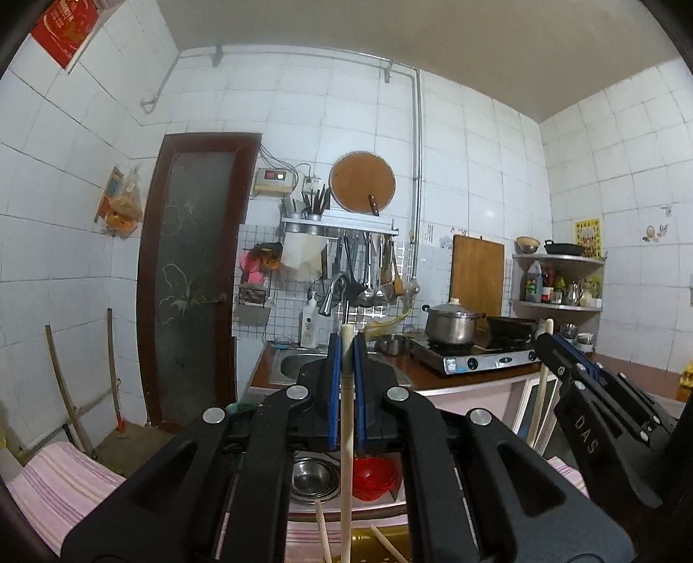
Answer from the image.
Checking: how far is the spot at pixel (x=396, y=471) from my camera right now? Approx. 93.8 cm
What's the distance from my viewpoint to the spot at pixel (x=410, y=212)? Approx. 148.0 cm
Give the depth of the spot at pixel (x=403, y=150) relative to the camera. Approx. 148.1 cm
Report the depth value at the spot at pixel (x=155, y=201). Approx. 122.8 cm
